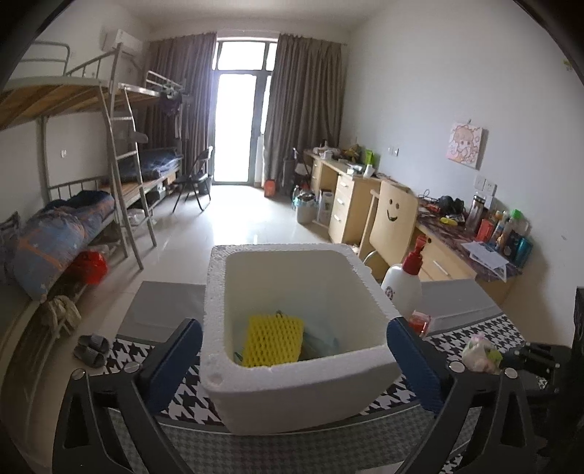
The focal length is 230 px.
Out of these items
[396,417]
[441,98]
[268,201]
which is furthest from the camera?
[268,201]

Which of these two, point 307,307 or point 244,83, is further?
point 244,83

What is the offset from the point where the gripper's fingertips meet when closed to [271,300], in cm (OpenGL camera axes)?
(-2.9, -2.6, -15.5)

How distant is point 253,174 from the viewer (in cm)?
355.6

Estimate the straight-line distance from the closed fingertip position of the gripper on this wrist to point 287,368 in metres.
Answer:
0.041

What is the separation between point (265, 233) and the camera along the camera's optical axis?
2.246 m

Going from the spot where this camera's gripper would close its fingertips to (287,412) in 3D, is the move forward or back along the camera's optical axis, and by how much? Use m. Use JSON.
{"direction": "forward", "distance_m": 0.026}

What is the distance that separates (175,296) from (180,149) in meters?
3.292

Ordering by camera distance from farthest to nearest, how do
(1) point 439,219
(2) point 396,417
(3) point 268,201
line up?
1. (3) point 268,201
2. (1) point 439,219
3. (2) point 396,417

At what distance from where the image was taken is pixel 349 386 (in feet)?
0.482

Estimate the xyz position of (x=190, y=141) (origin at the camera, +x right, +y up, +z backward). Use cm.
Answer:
(-156.6, 170.8, -285.2)

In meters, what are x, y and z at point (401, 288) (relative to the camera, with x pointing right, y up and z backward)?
(0.149, -0.047, -0.281)

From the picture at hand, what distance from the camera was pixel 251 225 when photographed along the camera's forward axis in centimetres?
238.5

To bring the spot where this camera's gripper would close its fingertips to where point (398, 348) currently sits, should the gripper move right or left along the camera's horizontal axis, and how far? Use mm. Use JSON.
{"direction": "right", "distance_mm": 50}

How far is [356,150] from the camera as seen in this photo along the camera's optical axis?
2543mm

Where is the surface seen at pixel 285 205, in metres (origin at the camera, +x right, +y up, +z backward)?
(-0.110, 0.662, -3.006)

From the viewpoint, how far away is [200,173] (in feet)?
8.935

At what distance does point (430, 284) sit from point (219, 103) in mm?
3726

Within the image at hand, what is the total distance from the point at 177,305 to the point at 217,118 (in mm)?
3587

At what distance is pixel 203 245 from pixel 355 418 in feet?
6.373

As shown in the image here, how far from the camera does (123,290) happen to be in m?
1.264

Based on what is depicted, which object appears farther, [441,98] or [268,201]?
[268,201]

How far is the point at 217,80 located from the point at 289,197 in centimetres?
230.7

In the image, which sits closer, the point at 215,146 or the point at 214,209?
the point at 214,209

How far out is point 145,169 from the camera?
2228 mm

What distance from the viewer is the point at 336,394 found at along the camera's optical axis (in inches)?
5.97

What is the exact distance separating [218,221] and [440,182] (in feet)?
7.154
